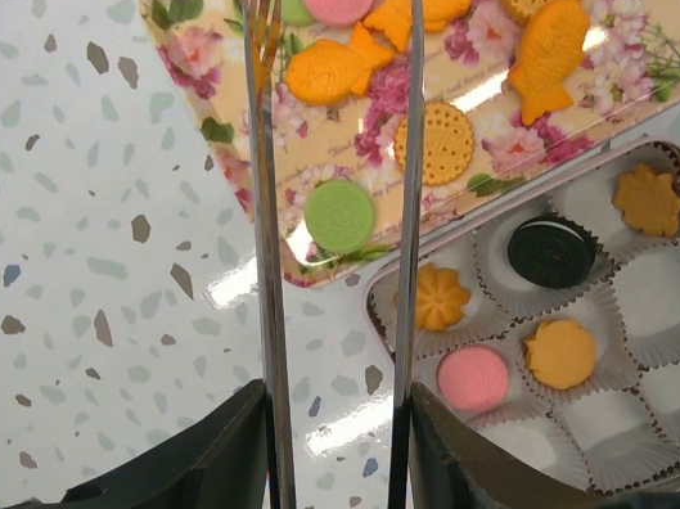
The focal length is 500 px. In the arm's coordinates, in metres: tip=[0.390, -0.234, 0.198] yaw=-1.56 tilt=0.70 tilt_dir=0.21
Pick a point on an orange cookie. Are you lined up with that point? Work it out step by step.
Orange cookie: at (647, 199)
Spot straight below the gripper: (392, 305)
Offset right in the image ≈ 0.140 m
Offset up in the image ≈ 0.063 m
Image right, in the arm's axes = (cos(yaw), sin(yaw)) = (cos(-1.56), sin(-1.56)) = (0.011, -1.000)
Image up, in the arm's axes = (-sin(yaw), cos(yaw)) = (1.000, 0.011)
Move = offset right · image right + offset up · image up = 0.140 · (0.011, -1.000) + 0.063 · (1.000, 0.011) = (0.065, -0.139) m
Target = tip + move = (0.390, -0.234) + (0.065, -0.139) = (0.455, -0.373) m
Length of the move = √(0.065² + (-0.139)²) = 0.153 m
Lined up (within 0.02 m)? 0.153 ≥ 0.02, so no
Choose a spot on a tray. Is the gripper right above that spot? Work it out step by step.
Tray: at (658, 49)
Spot straight below the gripper: (392, 305)
Offset right in the image ≈ 0.148 m
Offset up in the image ≈ 0.148 m
Image right, in the arm's axes = (cos(yaw), sin(yaw)) = (cos(-1.56), sin(-1.56)) = (0.011, -1.000)
Image up, in the arm's axes = (-sin(yaw), cos(yaw)) = (1.000, 0.011)
Move = offset right · image right + offset up · image up = 0.148 · (0.011, -1.000) + 0.148 · (1.000, 0.011) = (0.150, -0.146) m
Target = tip + move = (0.390, -0.234) + (0.150, -0.146) = (0.540, -0.380) m
Length of the move = √(0.150² + (-0.146)²) = 0.209 m
Lined up (within 0.02 m)? 0.209 ≥ 0.02, so no
